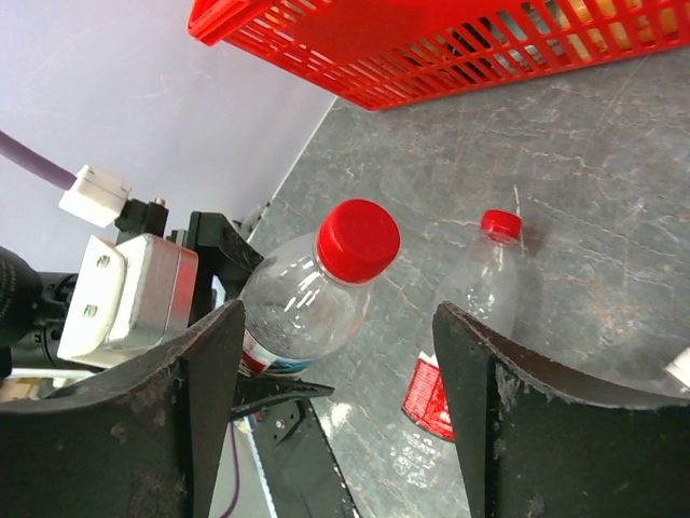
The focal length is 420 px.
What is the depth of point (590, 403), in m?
0.060
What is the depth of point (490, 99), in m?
0.425
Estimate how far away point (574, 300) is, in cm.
32.1
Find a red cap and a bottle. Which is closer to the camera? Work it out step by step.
Red cap: at (358, 242), depth ≈ 16.1 cm
Bottle: at (305, 297), depth ≈ 19.2 cm
Comparison: 16.1 < 19.2
Answer: red cap
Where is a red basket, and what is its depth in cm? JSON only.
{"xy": [380, 53], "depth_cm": 39.7}
